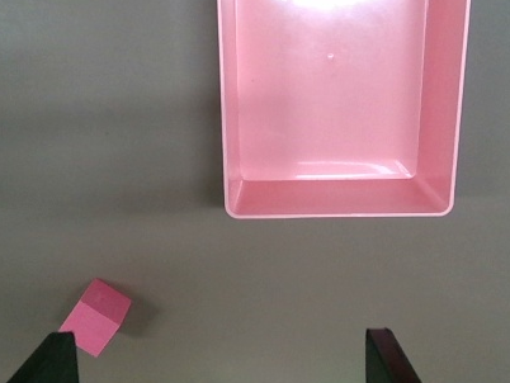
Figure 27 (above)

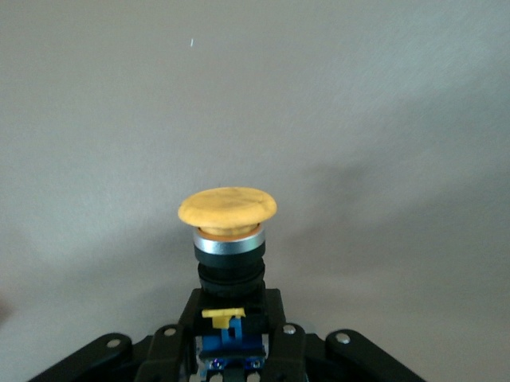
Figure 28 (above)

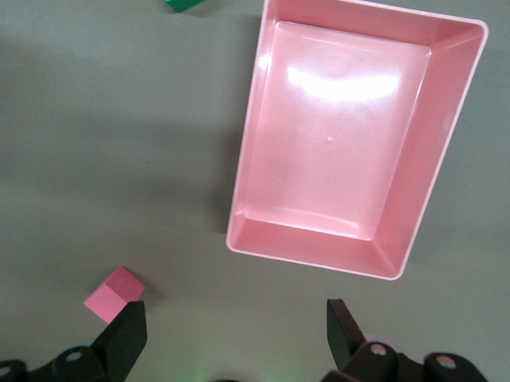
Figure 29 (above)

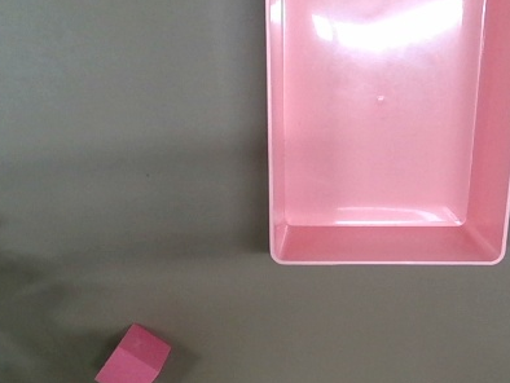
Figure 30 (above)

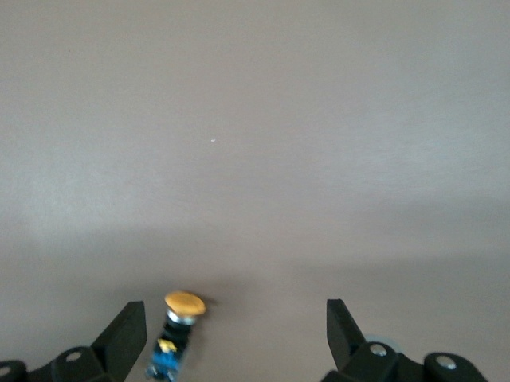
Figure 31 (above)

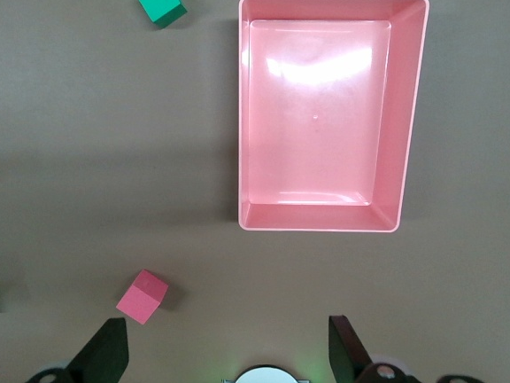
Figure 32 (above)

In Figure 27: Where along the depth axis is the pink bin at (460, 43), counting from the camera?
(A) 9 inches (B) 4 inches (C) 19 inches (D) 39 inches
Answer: (C) 19 inches
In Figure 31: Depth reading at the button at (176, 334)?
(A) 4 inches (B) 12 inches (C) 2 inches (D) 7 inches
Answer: (B) 12 inches
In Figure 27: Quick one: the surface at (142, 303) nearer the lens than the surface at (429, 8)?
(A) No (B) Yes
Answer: (A) No
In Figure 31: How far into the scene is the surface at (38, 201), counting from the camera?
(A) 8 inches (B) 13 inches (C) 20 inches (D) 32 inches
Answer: (B) 13 inches
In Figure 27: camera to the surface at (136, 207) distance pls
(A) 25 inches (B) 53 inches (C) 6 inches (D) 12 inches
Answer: (A) 25 inches
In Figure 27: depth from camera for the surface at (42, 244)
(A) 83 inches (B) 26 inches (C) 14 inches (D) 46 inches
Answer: (B) 26 inches
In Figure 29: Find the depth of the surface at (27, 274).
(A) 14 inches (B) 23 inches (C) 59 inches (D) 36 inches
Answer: (B) 23 inches
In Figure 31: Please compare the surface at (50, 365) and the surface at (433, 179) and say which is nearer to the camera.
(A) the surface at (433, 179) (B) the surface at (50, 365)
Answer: (B) the surface at (50, 365)
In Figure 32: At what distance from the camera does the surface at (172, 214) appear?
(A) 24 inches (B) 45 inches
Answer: (A) 24 inches
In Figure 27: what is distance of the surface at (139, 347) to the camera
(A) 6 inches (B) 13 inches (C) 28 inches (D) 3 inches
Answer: (C) 28 inches
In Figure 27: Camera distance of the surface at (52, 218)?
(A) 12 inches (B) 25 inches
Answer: (B) 25 inches
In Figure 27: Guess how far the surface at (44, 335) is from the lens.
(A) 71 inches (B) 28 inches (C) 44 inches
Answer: (B) 28 inches
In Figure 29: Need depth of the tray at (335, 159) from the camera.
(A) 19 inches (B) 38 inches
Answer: (A) 19 inches
